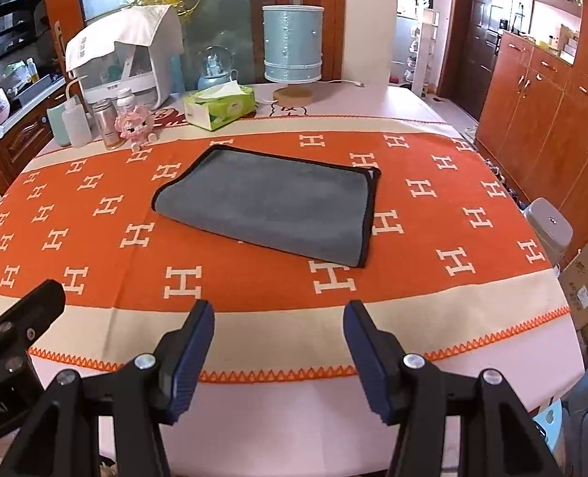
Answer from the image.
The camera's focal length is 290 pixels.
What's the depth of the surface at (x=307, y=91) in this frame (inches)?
I'd estimate 25.6 in.
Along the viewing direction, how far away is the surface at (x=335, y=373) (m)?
Maybe 0.251 m.
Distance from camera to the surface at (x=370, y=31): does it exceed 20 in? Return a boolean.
true
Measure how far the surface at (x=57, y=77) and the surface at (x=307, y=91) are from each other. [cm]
198.7 cm or so.
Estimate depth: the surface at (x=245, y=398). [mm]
Roughly 234 mm.
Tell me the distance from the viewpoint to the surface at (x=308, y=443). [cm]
It's about 20.7 cm away.
